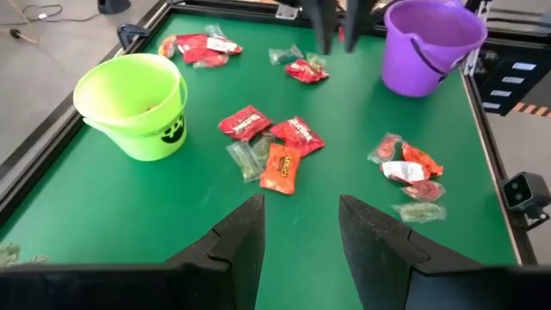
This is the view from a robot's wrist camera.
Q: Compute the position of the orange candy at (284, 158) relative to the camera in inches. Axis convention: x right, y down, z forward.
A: (0.4, 0.1, 17.8)
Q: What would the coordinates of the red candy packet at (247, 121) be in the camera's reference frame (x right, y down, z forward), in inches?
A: (-2.2, -2.6, 19.9)
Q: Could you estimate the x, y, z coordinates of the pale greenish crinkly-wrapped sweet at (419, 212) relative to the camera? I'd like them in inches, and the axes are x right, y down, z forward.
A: (8.3, 3.2, 16.2)
